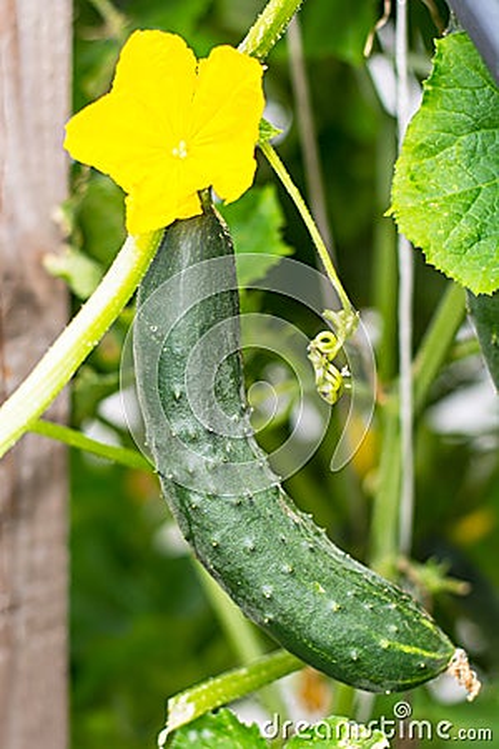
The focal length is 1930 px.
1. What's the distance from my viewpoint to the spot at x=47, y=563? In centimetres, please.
68.0 cm
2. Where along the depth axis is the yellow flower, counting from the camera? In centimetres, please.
51.0 cm
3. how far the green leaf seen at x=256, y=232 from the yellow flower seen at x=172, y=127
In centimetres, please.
18.1 cm
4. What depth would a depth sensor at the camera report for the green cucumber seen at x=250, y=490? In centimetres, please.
54.1 cm
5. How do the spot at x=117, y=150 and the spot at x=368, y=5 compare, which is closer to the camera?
The spot at x=117, y=150
